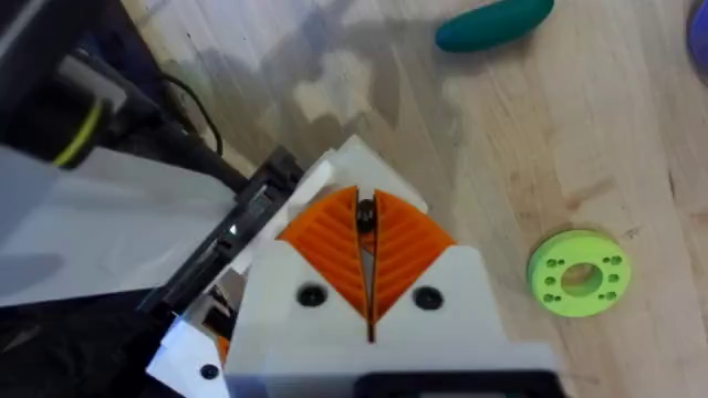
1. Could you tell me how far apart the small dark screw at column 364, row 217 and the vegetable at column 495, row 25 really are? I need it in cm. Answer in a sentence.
The Euclidean distance from the small dark screw at column 364, row 217 to the vegetable at column 495, row 25 measures 20.8 cm.
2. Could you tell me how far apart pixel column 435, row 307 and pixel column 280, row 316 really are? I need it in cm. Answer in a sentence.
The Euclidean distance from pixel column 435, row 307 to pixel column 280, row 316 measures 5.1 cm.
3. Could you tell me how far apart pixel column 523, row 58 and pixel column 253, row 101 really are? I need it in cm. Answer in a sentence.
The Euclidean distance from pixel column 523, row 58 to pixel column 253, row 101 measures 23.3 cm.
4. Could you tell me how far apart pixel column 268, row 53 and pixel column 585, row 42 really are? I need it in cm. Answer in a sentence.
The Euclidean distance from pixel column 268, row 53 to pixel column 585, row 42 measures 26.2 cm.
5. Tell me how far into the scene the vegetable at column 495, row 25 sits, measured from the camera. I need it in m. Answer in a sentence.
The range from the camera to the vegetable at column 495, row 25 is 0.302 m.
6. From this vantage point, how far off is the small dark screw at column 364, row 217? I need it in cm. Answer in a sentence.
In this image, the depth of the small dark screw at column 364, row 217 is roughly 17.9 cm.
